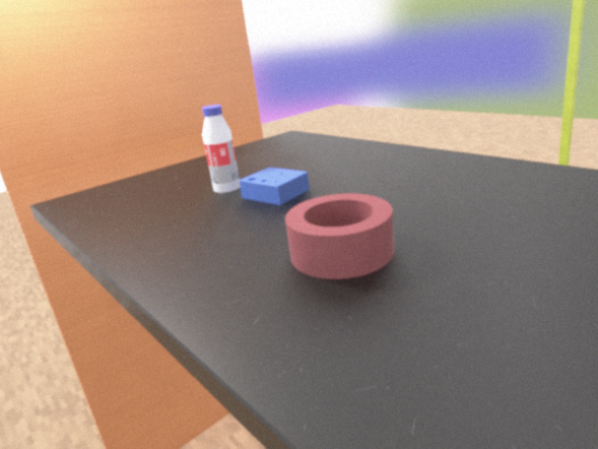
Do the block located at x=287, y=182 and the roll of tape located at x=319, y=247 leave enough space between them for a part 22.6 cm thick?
no
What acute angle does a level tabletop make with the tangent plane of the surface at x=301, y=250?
90°
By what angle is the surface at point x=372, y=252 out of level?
90°
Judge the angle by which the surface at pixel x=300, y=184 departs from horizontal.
90°
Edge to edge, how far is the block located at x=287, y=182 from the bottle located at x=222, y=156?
4.2 cm
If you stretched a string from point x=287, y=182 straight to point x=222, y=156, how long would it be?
13.1 cm
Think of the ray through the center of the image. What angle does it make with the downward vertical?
67°
